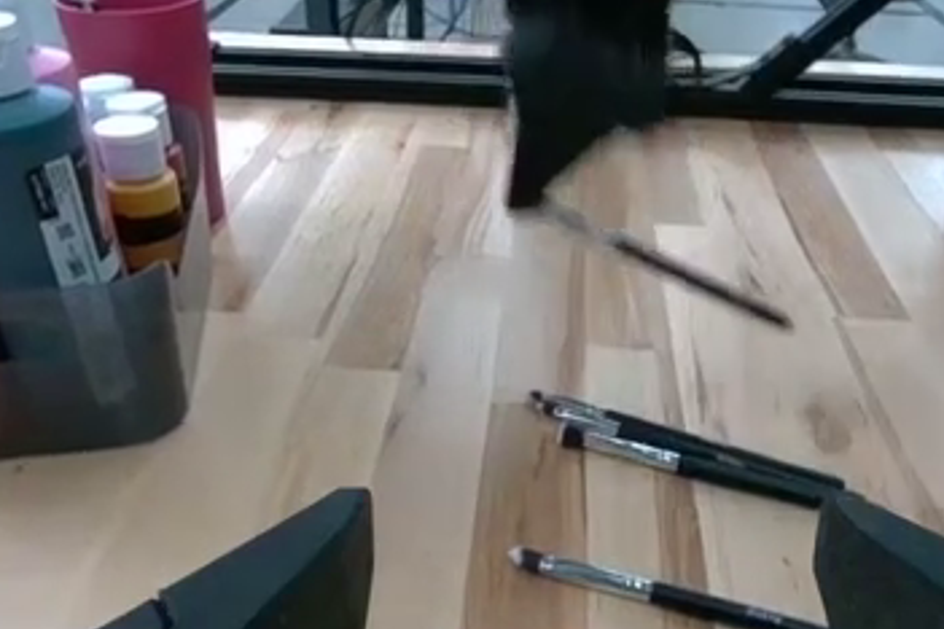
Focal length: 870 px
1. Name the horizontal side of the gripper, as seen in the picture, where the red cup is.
left
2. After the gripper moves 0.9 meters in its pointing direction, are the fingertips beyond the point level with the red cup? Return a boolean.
true
